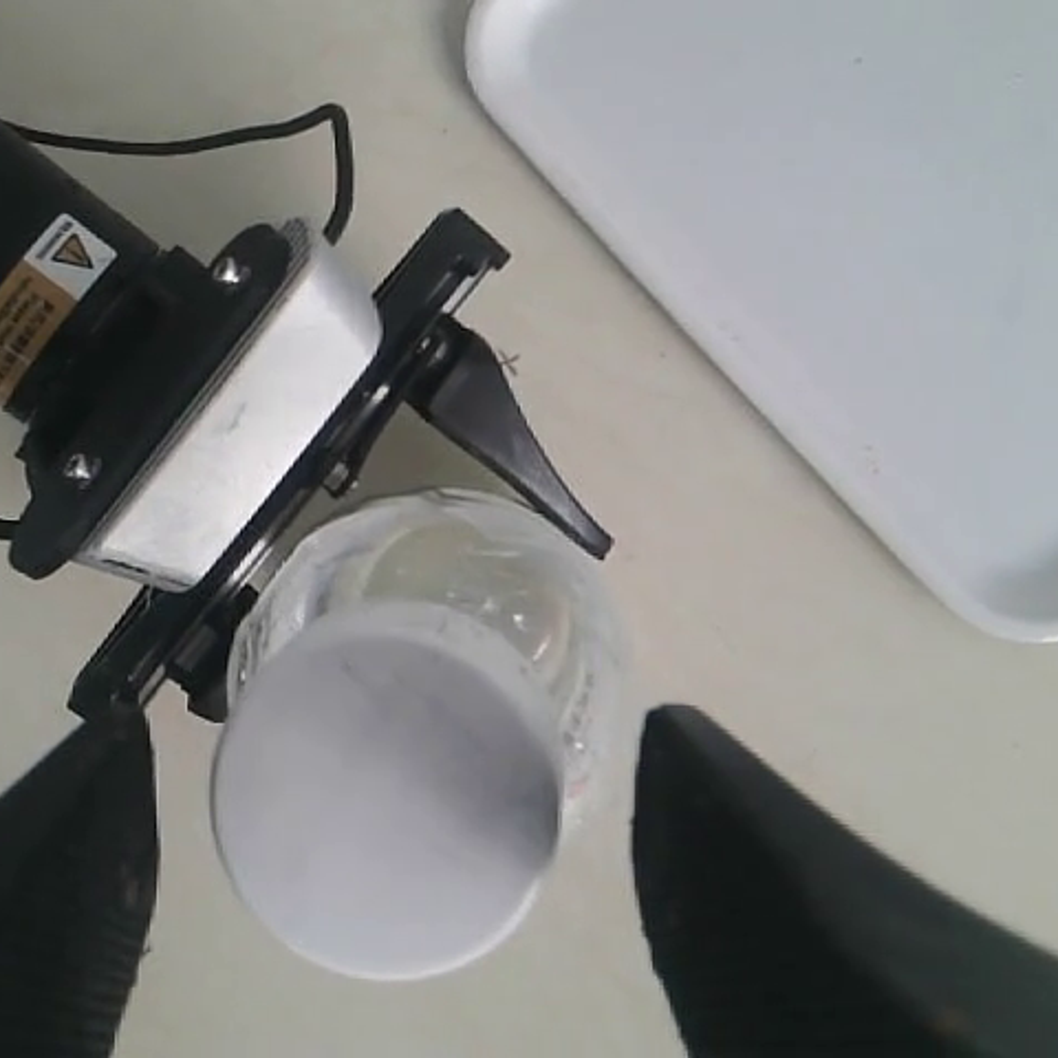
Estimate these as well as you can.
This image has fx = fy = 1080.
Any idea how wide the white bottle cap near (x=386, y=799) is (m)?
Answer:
0.038 m
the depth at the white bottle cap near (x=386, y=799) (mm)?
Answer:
115 mm
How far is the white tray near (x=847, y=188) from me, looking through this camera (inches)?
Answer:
13.0 in
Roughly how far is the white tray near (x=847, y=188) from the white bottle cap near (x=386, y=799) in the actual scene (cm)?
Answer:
28.3 cm
